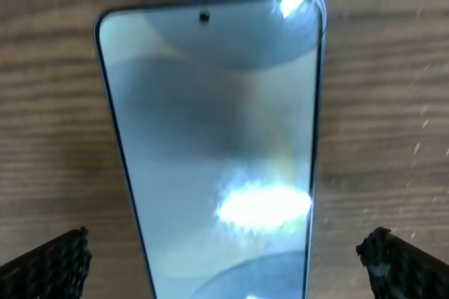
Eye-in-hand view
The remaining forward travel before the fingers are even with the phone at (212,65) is 1 in.
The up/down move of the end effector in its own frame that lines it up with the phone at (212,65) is 2 in up.
